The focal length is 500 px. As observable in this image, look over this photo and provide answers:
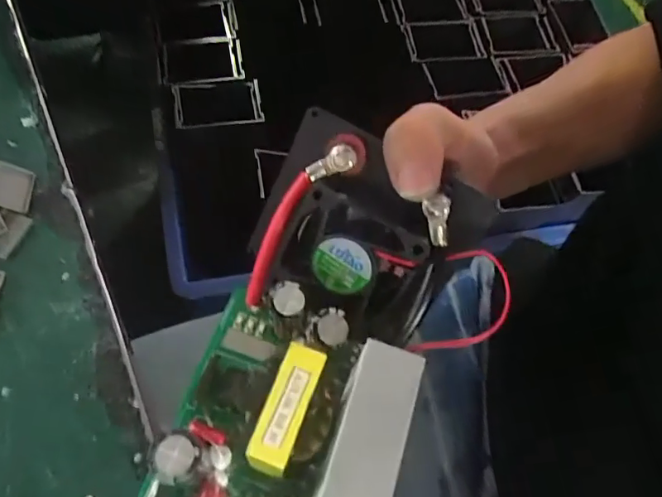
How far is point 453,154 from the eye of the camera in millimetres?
249

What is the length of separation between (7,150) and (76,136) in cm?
80.4

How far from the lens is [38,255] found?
24.8 centimetres

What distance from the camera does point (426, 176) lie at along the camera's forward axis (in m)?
0.22

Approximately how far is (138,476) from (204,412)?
0.123ft

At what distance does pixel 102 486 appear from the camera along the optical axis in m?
0.21

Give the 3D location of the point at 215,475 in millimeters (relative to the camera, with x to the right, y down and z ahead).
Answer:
(-49, 95, 210)

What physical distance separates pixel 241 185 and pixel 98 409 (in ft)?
1.39

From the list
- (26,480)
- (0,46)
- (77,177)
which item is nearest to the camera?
(26,480)

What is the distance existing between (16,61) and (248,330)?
0.720 ft

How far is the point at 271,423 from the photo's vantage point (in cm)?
18.1

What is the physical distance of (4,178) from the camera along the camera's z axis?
253 millimetres

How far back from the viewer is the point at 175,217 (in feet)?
1.97

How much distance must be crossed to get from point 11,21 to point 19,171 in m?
0.11

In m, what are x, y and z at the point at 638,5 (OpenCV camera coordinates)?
(0.910, -0.721, 1.558)

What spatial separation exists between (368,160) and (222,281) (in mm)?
397

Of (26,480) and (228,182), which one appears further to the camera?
(228,182)

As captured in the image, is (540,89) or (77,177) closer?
(540,89)

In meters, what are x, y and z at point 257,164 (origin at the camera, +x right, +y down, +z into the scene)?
(-0.087, -0.099, 0.591)

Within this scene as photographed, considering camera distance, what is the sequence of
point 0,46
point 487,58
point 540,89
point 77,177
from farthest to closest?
point 77,177 → point 487,58 → point 540,89 → point 0,46

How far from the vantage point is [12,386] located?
0.724 feet

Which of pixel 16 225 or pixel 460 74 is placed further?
pixel 460 74

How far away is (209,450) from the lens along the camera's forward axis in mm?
212
